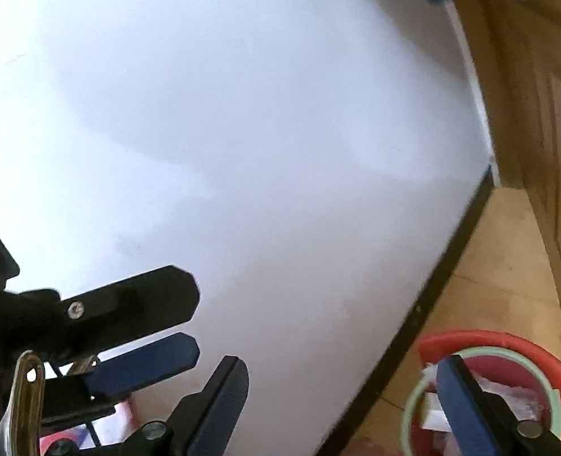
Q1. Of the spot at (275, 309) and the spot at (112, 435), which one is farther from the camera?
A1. spot at (275, 309)

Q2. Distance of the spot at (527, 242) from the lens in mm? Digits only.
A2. 1009

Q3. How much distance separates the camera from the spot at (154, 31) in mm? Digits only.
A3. 440

